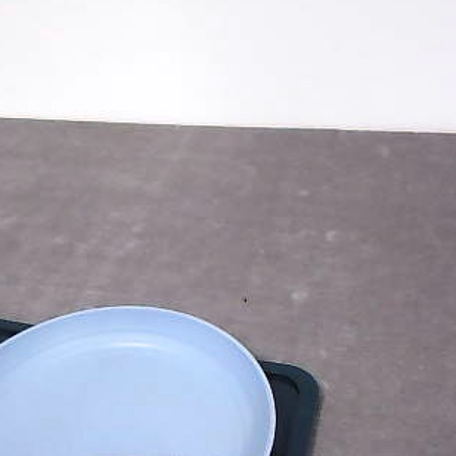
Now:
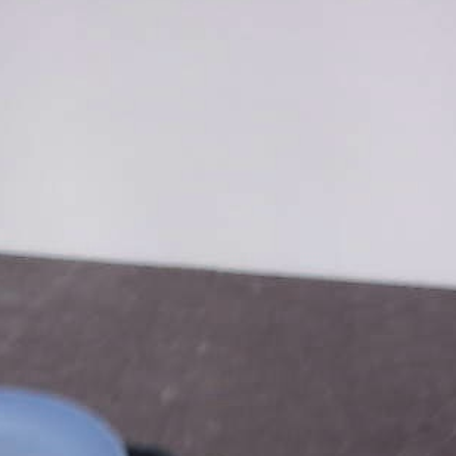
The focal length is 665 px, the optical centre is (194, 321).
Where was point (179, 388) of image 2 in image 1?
[309, 288]
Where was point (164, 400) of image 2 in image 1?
[296, 303]
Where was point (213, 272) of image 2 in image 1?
[335, 133]
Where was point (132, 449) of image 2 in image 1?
[270, 364]
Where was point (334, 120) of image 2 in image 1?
out of view
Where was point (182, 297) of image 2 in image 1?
[303, 169]
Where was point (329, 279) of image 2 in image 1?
out of view
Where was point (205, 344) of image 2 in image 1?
[333, 231]
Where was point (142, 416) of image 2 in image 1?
[275, 323]
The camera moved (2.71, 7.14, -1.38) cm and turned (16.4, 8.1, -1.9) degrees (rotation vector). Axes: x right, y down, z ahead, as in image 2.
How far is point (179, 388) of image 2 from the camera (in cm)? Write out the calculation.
Same point in image 1: (309, 288)
Lens distortion: small
Corrected for the turn = (309, 288) rotated by (-16.4, -8.1, 1.9) degrees = (213, 483)
Shift in y = 483 - 388 = 95 px
Pixels from centre = 483 - 321 = 162 px
Depth = (focal length × move down - pixels from centre × move ahead) / shift = (665 × 7.14 - 162 × (-1.38)) / 95 = (4748.1 - (-223.56)) / 95 = 4971.66 / 95 = 52.3 cm
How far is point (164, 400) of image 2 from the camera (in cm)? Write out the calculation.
Same point in image 1: (296, 303)
Lens distortion: small
Corrected for the turn = (296, 303) rotated by (-16.4, -8.1, 1.9) degrees = (200, 499)
Shift in y = 499 - 400 = 99 px
Pixels from centre = 499 - 321 = 178 px
Depth = (focal length × move down - pixels from centre × move ahead) / shift = (665 × 7.14 - 178 × (-1.38)) / 99 = (4748.1 - (-245.64)) / 99 = 4993.74 / 99 = 50.4 cm
